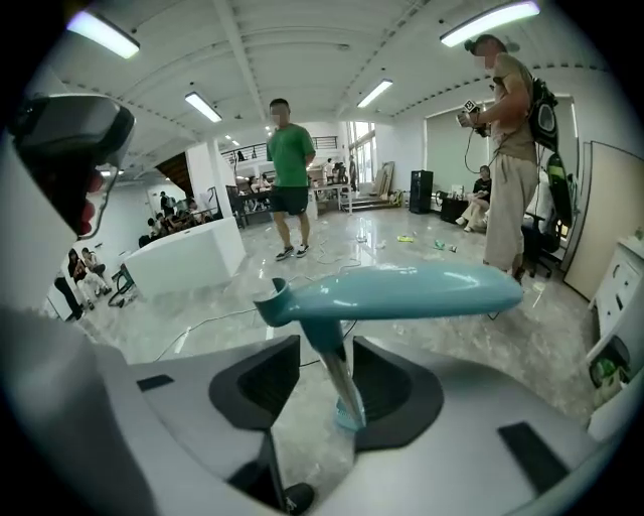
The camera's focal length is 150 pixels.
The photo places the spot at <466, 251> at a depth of 151 cm.
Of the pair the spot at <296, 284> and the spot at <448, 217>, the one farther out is the spot at <448, 217>.
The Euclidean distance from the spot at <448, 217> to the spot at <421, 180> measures 113 cm.
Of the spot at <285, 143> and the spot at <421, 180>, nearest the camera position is the spot at <285, 143>.
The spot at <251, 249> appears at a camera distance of 232 cm.
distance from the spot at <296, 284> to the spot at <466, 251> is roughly 209 cm
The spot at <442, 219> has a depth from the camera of 287 cm.
